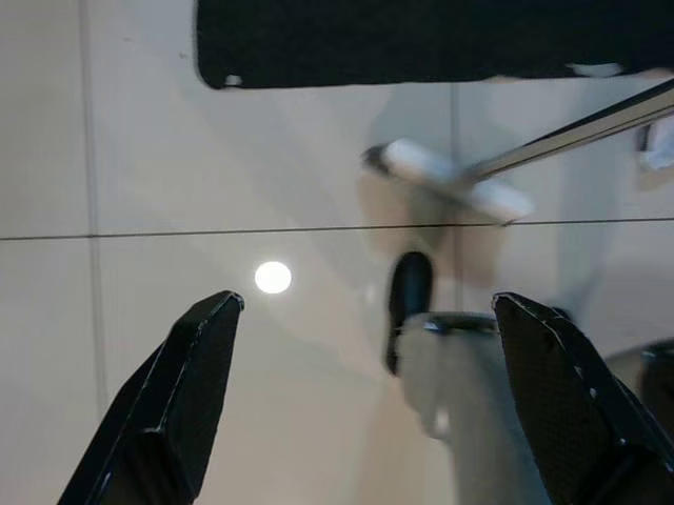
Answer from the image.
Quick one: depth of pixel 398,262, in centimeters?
The depth is 63.8 cm.

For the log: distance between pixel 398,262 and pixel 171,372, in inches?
Estimated: 22.7 in.

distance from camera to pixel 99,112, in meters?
Looks like 0.675 m.

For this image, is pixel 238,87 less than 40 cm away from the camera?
No

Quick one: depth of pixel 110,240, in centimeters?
66.3 cm.

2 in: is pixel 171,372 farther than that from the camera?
Yes

